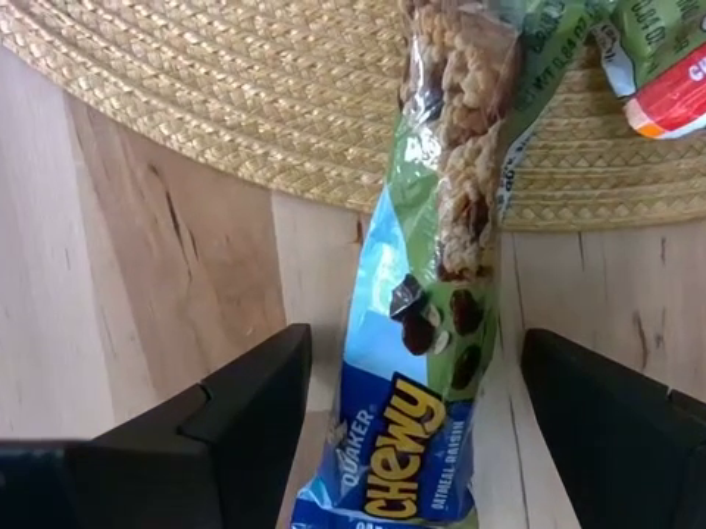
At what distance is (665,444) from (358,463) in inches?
2.23

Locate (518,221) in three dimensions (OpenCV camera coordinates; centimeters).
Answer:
(3.7, -1.0, 10.3)

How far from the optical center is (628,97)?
0.091 meters

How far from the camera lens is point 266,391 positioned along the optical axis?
0.076 m

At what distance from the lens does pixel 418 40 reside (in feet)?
0.268

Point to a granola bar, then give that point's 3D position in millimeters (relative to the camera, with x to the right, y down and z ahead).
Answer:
[427, 296], at (14, 6, 86)

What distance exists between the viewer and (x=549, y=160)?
0.101m

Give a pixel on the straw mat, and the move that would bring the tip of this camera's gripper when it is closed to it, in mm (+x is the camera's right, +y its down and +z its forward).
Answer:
[252,103], offset (-40, -55, -3)

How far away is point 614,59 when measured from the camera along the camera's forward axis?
0.090 metres

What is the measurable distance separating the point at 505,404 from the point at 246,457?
64 millimetres

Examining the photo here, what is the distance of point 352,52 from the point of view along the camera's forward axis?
10.2 centimetres

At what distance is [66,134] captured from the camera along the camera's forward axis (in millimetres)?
111

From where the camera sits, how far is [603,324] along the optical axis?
0.341 ft

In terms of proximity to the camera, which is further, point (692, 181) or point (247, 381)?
point (692, 181)

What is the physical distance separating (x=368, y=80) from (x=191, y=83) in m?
0.039

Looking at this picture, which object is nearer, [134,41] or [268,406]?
[268,406]

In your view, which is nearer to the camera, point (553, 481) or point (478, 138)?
point (478, 138)

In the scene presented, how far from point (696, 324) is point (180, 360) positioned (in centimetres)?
11.9

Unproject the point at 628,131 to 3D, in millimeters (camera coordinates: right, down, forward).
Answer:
(60, -29, 99)
